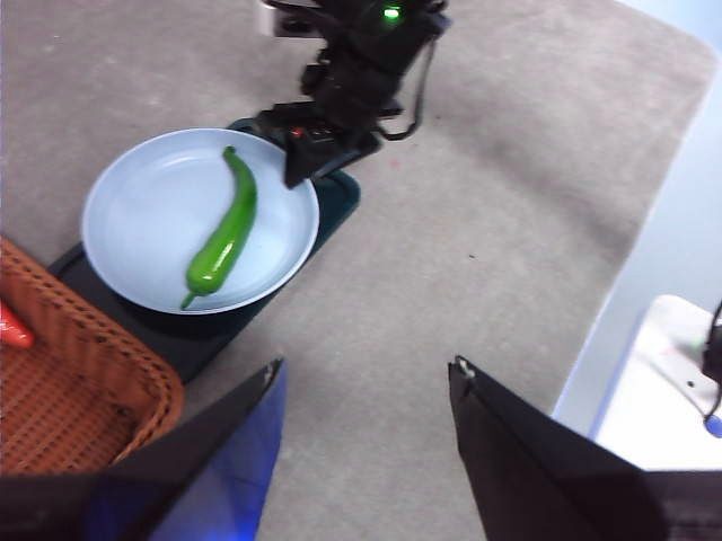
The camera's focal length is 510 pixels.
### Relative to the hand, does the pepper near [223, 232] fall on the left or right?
left

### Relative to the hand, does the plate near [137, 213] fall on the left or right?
left

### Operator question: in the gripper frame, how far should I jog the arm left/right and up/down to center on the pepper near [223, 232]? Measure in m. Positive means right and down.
-0.128, 0.055

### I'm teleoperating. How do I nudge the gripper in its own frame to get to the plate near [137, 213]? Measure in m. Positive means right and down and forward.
-0.211, 0.043, 0.342

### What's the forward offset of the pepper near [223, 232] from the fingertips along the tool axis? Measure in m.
0.320

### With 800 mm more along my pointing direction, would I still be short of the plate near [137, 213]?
no

